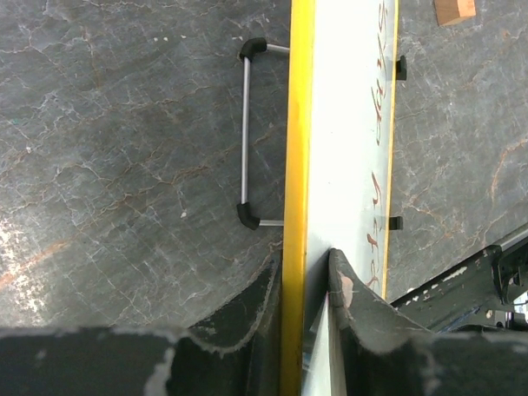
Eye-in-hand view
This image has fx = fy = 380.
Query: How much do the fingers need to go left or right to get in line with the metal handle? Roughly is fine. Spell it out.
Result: left by four centimetres
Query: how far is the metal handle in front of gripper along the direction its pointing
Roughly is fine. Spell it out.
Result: twenty-two centimetres
